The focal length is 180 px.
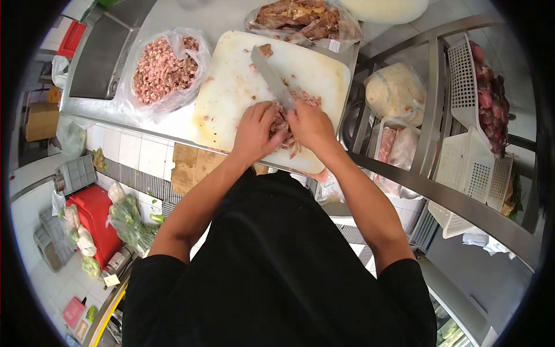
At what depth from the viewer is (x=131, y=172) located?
1304mm

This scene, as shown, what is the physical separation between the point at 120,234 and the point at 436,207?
8.078 feet

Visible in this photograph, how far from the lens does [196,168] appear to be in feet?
4.387

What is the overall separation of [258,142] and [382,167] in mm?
367

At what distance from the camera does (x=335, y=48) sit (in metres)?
0.416

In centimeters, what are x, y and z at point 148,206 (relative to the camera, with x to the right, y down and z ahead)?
(-133.9, 33.3, 141.2)

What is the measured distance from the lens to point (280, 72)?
16.76 inches

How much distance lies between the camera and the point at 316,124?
323 mm

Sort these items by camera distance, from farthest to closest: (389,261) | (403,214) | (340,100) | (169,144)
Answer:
1. (403,214)
2. (169,144)
3. (340,100)
4. (389,261)

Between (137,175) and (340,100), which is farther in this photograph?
(137,175)

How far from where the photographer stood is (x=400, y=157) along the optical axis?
533 millimetres

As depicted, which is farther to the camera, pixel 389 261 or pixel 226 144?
pixel 226 144

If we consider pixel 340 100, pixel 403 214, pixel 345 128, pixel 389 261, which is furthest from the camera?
pixel 403 214

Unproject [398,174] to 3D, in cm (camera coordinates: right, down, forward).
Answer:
(31.1, 0.2, 39.2)

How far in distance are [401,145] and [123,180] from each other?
2.228m

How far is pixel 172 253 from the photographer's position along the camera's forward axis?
0.729 feet

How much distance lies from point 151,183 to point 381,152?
1.798m

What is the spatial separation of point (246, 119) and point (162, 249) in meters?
0.326

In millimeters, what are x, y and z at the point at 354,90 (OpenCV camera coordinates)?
(482, -539, 989)

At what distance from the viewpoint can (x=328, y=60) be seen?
1.388 feet

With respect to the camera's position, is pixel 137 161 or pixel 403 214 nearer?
pixel 137 161

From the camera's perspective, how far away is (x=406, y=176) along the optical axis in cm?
35.8

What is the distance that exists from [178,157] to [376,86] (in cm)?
143.1
